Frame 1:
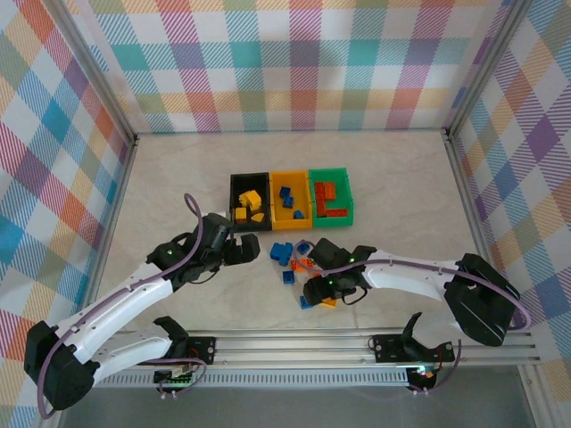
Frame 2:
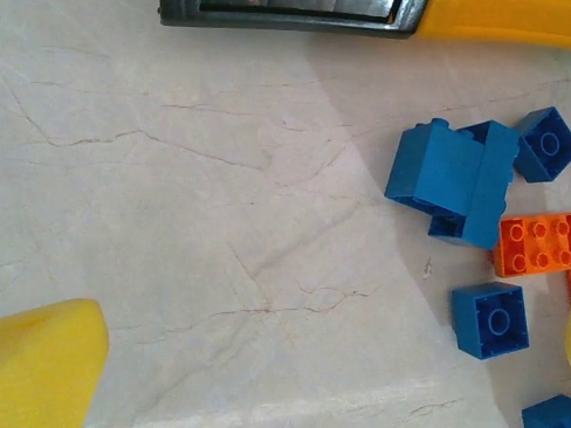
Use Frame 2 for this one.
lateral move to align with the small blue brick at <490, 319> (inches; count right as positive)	3.2
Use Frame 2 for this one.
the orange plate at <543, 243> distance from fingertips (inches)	7.9
